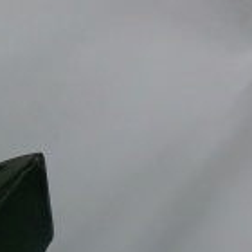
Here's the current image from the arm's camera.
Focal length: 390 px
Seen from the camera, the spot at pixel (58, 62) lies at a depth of 23.1 centimeters.
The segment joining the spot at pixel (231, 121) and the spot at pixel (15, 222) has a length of 15.3 centimeters.
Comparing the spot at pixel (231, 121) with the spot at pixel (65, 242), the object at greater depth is the spot at pixel (231, 121).
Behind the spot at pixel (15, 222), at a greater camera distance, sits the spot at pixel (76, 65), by 14.8 centimeters.
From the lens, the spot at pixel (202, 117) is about 21.2 centimeters away.
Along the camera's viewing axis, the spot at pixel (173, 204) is 18.7 centimeters out.
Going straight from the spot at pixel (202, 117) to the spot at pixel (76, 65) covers 7.8 centimeters.
